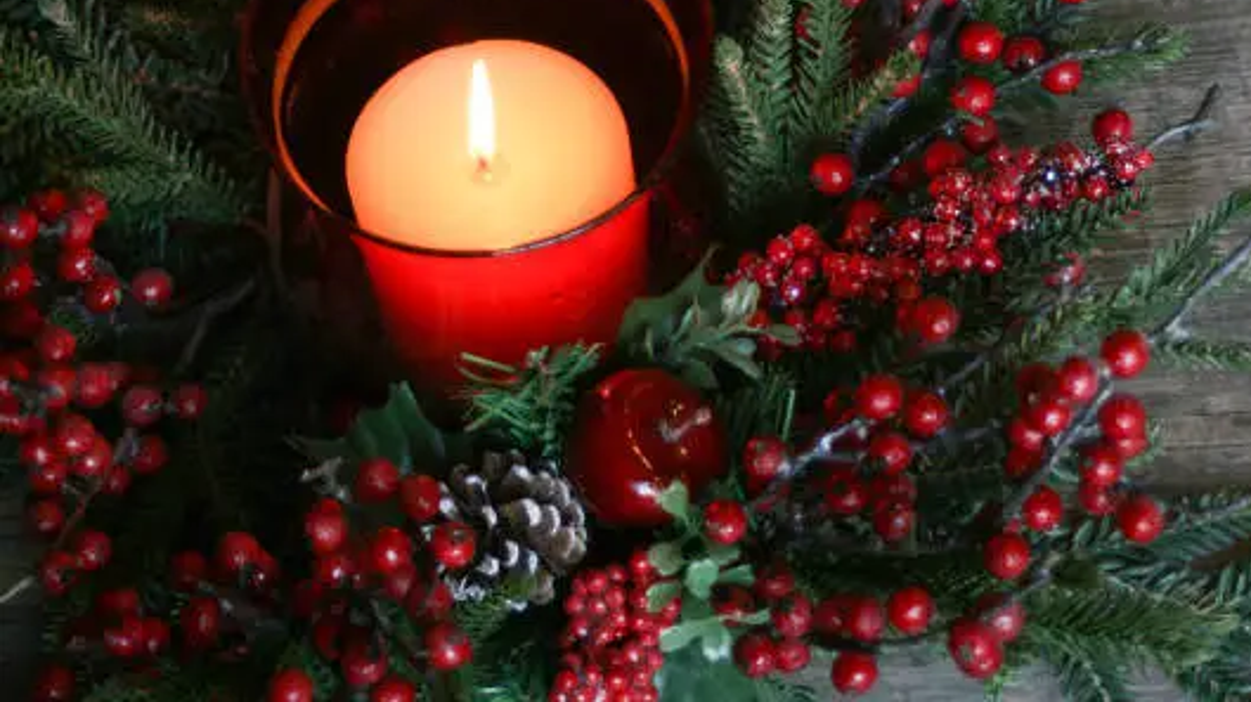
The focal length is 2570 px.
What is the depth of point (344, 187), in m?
0.687
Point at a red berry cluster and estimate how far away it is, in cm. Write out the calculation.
Position in the image: (923, 237)
Endpoints: (762, 308), (1126, 138)
Size in the image = √((1126 - 762)² + (308 - 138)²) = 402 px
Physical size ≈ 10.2 cm
Depth = focal length × physical size / size in the image = 2570 × 10.2 / 402 = 65.2 cm
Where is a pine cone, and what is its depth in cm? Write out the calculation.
Position in the image: (514, 528)
Endpoints: (497, 455), (535, 603)
Size in the image = √((535 - 497)² + (603 - 455)²) = 153 px
Physical size ≈ 3.7 cm
Depth = focal length × physical size / size in the image = 2570 × 3.7 / 153 = 62.2 cm
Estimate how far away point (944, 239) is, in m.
0.645
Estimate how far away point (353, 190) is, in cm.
68.3
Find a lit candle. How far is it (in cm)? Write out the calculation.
Position in the image: (488, 150)
Endpoints: (348, 169), (627, 128)
Size in the image = √((627 - 348)² + (169 - 128)²) = 282 px
Physical size ≈ 7.5 cm
Depth = focal length × physical size / size in the image = 2570 × 7.5 / 282 = 68.4 cm
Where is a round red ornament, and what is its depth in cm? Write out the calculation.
Position in the image: (642, 445)
Endpoints: (585, 497), (701, 395)
Size in the image = √((701 - 585)² + (497 - 395)²) = 154 px
Physical size ≈ 3.7 cm
Depth = focal length × physical size / size in the image = 2570 × 3.7 / 154 = 61.7 cm
